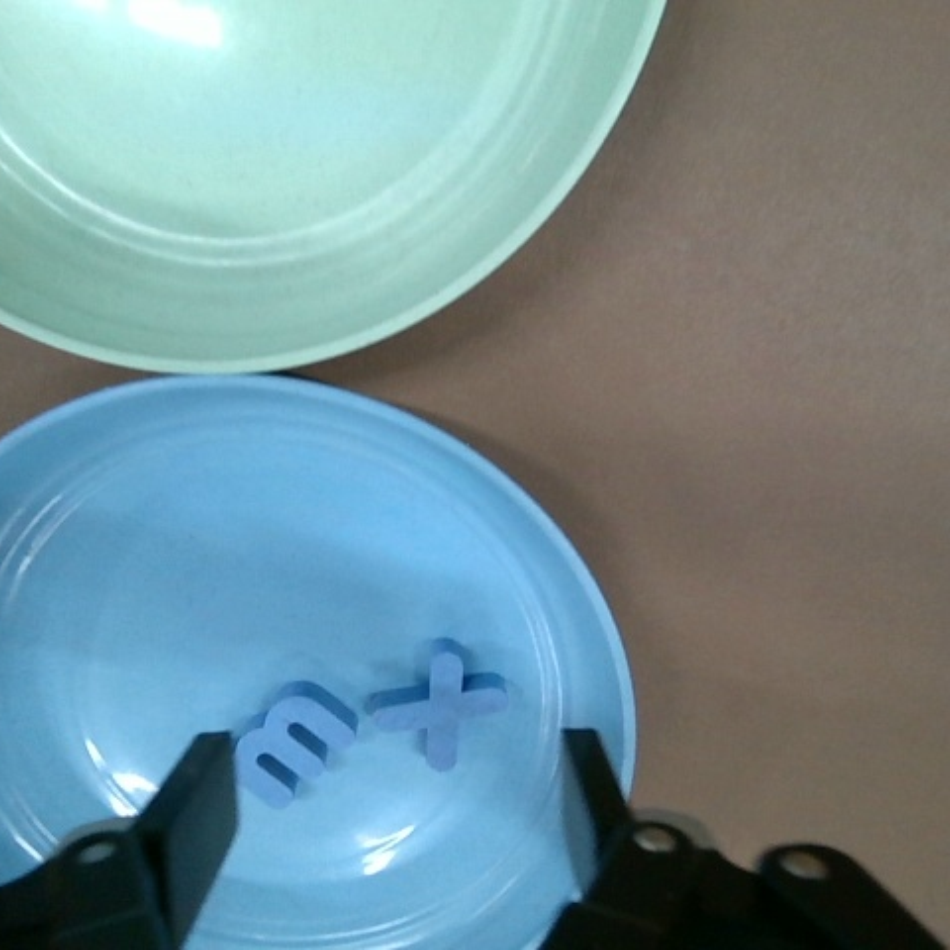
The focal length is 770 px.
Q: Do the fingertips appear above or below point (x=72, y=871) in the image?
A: The fingertips appear above point (x=72, y=871) in the image.
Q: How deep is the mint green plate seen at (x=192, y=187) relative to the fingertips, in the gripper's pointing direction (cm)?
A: About 3.5cm, forward only.
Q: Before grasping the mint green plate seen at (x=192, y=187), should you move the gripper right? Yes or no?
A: no
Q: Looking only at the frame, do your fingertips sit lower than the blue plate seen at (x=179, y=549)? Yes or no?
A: Yes.
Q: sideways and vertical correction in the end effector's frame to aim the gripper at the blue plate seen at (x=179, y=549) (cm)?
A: The alignment correction needed for the blue plate seen at (x=179, y=549) in the tool frame is 6.1cm left and 3.6cm up.
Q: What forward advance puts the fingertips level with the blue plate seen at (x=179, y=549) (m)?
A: Around 0.046m to go.
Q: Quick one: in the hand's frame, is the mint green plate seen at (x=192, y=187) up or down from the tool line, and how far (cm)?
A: The up/down move of the end effector in its own frame that lines it up with the mint green plate seen at (x=192, y=187) is 12.7cm up.
